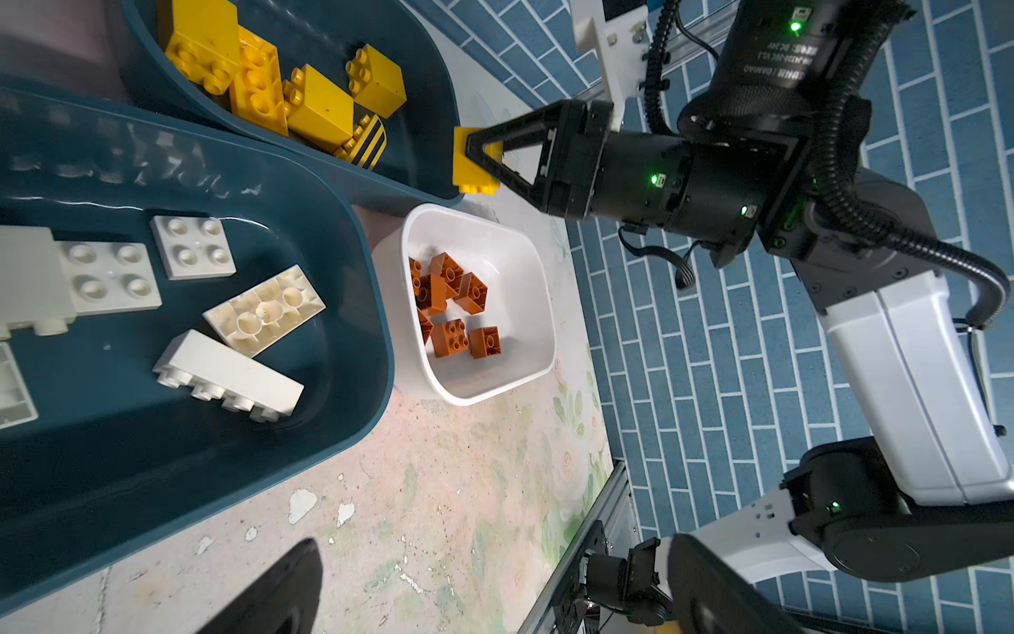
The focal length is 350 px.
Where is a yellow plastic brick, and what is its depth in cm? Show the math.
Position in the image: (375, 73)
Endpoints: (360, 104), (391, 61)
Size in pixels = sqrt((391 - 360)^2 + (104 - 61)^2) = 53 px
True size: about 4.6 cm
Depth = focal length * true size / size in pixels = 350 * 4.6 / 53 = 30.4 cm
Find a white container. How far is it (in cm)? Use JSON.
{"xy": [491, 249], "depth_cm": 44.3}
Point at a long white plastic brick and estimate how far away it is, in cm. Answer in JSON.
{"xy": [202, 364], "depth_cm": 18.5}
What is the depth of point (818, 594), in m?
0.69
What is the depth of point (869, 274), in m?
0.19
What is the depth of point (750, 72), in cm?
17.9
